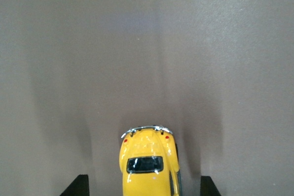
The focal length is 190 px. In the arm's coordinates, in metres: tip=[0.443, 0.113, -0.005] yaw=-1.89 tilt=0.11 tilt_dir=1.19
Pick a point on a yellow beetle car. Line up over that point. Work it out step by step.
Yellow beetle car: at (148, 188)
Where the gripper would land: (146, 180)
Gap right in the picture: about 0.008 m
Gap up in the picture: about 0.011 m (measured parallel to the ground, though from here the point appears below the landing spot)
Picture right, in the arm's axes = (cos(yaw), sin(yaw)) = (cos(-1.89), sin(-1.89)) = (-0.314, -0.949)
Picture up, in the arm's axes = (-sin(yaw), cos(yaw)) = (0.949, -0.314)
Move = gap right * picture right + gap up * picture up = 0.008 * (-0.314, -0.949) + 0.011 * (0.949, -0.314) = (0.008, -0.011) m
Target = tip + move = (0.443, 0.113) + (0.008, -0.011) = (0.451, 0.102) m
Distance to move = sqrt(0.008^2 + (-0.011)^2) = 0.014 m
Lined up before the move (within 0.02 m)? 0.014 < 0.02, so yes
